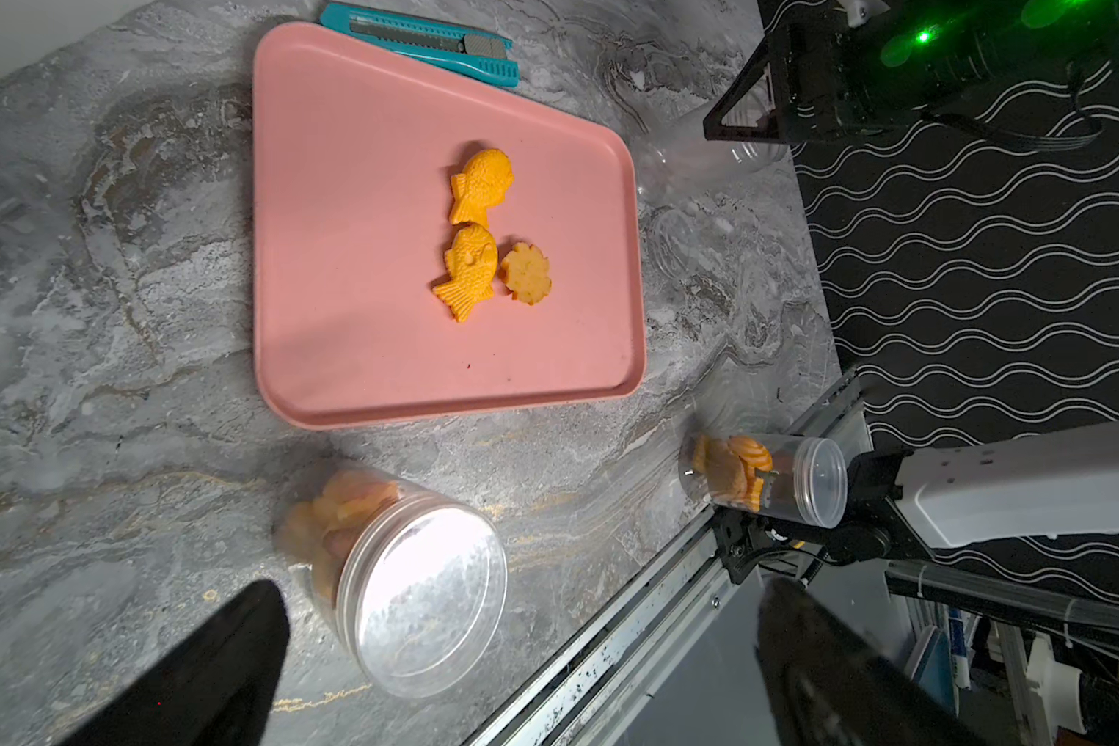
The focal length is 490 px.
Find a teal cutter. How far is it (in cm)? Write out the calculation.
Pixel: (451, 47)
Endpoints: (328, 4), (517, 67)
Size in pixels = √((517 - 328)² + (67 - 4)²) = 199 px
Physical size ≈ 13.2 cm
Depth = focal length · physical size / size in pixels = 490 · 13.2 / 199 = 32.5 cm
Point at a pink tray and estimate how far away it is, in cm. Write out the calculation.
Pixel: (368, 123)
Endpoints: (449, 73), (450, 413)
Size in pixels = √((450 - 449)² + (413 - 73)²) = 340 px
Physical size ≈ 21.8 cm
Depth = focal length · physical size / size in pixels = 490 · 21.8 / 340 = 31.4 cm
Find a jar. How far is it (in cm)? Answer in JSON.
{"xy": [398, 560], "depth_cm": 17.0}
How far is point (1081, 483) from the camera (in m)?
0.336
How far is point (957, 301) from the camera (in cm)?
60.7
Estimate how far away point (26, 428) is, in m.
0.210
